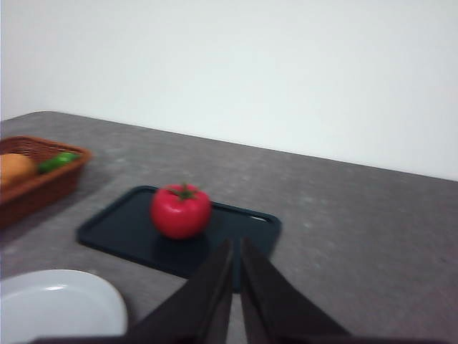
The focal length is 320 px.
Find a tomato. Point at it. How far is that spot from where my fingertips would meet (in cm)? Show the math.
Where the fingertips would meet: pixel (237, 248), depth ≈ 12.3 cm
Tomato: pixel (179, 210), depth ≈ 42.1 cm
Ahead = object depth - fingertip depth = 42.1 - 12.3 = 29.8 cm
Right of the fingertips ≈ -7.2 cm
Down from the fingertips ≈ 2.2 cm
Distance = sqrt(ahead^2 + right^2 + down^2) = sqrt(29.8^2 + (-7.2)^2 + 2.2^2) = 30.7 cm
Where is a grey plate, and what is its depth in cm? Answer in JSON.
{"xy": [58, 308], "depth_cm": 34.1}
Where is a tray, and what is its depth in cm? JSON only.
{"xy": [115, 230], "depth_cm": 46.7}
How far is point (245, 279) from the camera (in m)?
0.103
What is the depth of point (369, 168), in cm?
70.8
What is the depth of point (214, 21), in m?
0.697
